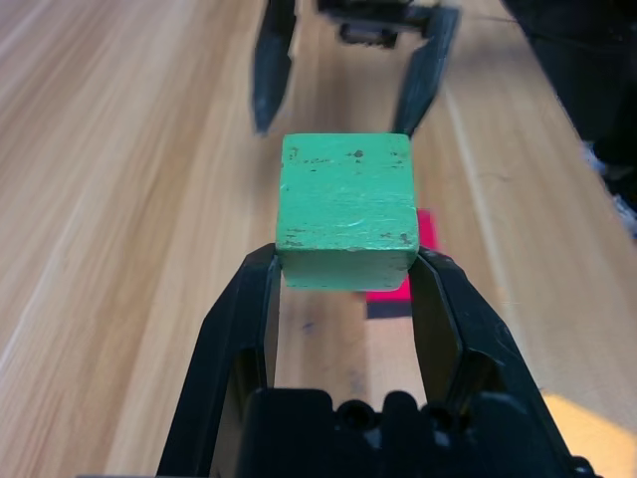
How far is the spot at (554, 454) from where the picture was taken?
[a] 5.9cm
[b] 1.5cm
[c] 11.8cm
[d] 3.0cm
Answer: [a] 5.9cm
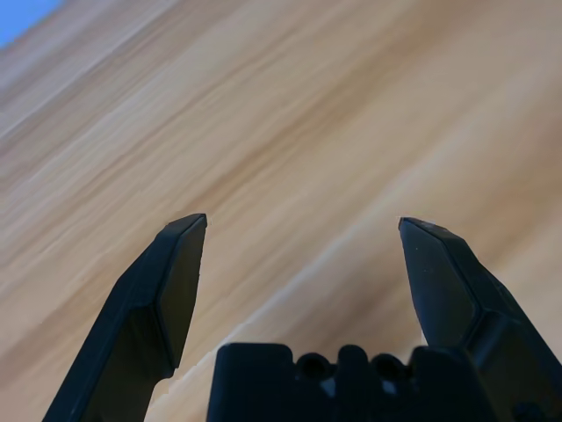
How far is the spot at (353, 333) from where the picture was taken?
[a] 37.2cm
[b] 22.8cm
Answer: [b] 22.8cm
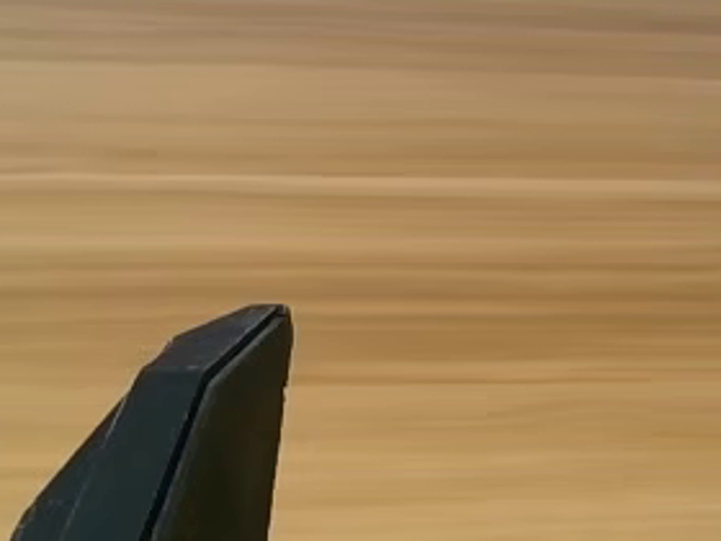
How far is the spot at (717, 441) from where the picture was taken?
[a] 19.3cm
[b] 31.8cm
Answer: [b] 31.8cm
